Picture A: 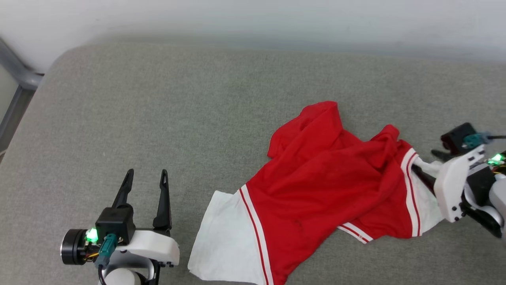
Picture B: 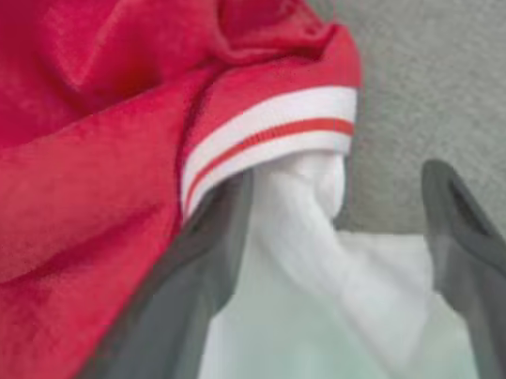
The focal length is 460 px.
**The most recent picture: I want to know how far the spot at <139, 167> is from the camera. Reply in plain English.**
The range from the camera to the spot at <139, 167> is 11.1 cm.

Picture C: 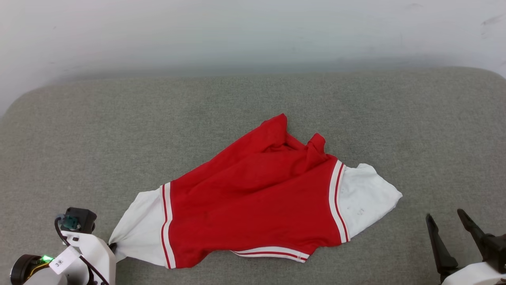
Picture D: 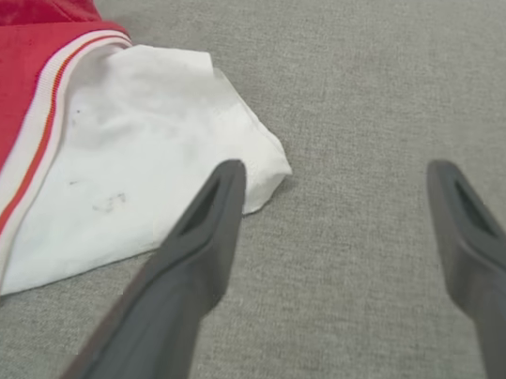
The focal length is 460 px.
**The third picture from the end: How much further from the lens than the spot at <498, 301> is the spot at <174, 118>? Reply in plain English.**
The camera's distance to the spot at <174, 118> is greater than its distance to the spot at <498, 301> by 4.3 cm.

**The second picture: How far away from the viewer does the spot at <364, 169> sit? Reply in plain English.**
The camera depth at the spot at <364, 169> is 13.9 cm.

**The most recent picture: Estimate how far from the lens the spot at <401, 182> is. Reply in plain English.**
The distance between the lens and the spot at <401, 182> is 21.7 cm.

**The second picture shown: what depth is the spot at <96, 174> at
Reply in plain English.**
The depth of the spot at <96, 174> is 10.9 cm.

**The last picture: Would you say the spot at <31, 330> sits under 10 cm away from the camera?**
No

